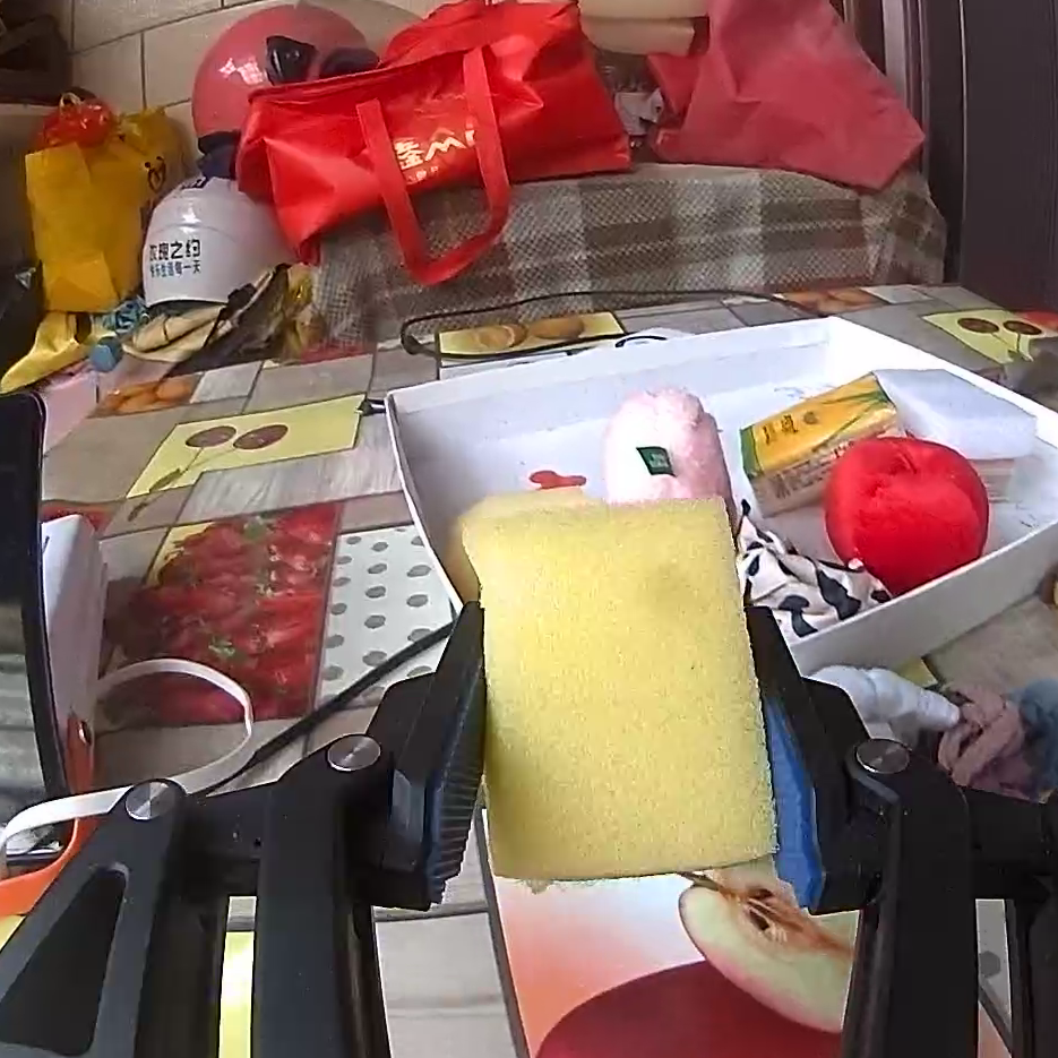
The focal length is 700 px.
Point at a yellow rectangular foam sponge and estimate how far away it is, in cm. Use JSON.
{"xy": [625, 743], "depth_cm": 8.6}
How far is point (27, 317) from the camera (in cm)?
62.1
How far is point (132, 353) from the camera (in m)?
0.658
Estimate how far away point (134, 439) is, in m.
0.431
